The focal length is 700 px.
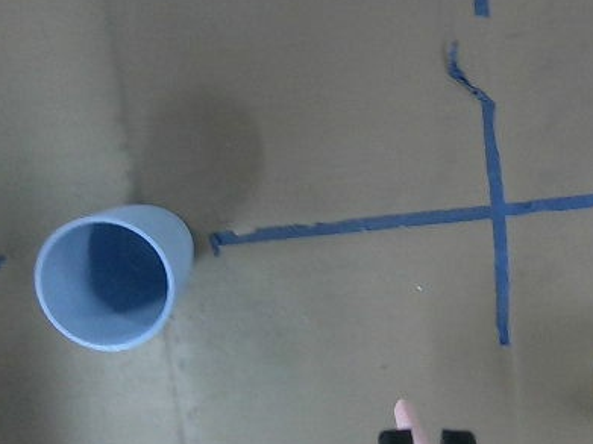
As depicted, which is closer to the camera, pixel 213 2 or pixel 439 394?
pixel 213 2

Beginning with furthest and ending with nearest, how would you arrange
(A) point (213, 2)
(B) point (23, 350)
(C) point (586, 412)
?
(B) point (23, 350) → (C) point (586, 412) → (A) point (213, 2)

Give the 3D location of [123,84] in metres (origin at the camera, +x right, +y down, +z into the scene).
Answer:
(-0.118, -0.095, 0.498)

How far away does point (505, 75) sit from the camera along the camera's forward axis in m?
0.468

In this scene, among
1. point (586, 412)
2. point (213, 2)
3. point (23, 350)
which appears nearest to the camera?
point (213, 2)

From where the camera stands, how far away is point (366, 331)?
1.695 feet

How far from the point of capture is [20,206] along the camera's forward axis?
1.721 ft

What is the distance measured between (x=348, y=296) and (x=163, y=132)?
17.5cm

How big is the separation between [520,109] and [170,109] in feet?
0.797

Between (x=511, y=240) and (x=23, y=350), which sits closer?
(x=511, y=240)

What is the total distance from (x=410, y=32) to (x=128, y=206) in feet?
0.724

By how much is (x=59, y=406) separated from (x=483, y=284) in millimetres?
331

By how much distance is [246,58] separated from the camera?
1.592ft

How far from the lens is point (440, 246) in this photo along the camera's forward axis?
1.632ft

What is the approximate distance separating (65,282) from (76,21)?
0.179 meters

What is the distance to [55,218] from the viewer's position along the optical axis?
524 millimetres

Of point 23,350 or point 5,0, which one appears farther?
point 23,350

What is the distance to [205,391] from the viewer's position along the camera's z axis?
0.540m

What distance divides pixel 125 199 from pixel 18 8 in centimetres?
14.5

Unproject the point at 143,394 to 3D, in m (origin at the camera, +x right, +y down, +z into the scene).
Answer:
(-0.114, 0.130, 0.545)

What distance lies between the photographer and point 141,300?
19.36 inches

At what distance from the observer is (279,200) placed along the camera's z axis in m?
0.504

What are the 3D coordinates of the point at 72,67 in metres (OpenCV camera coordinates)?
(-0.152, -0.106, 0.500)
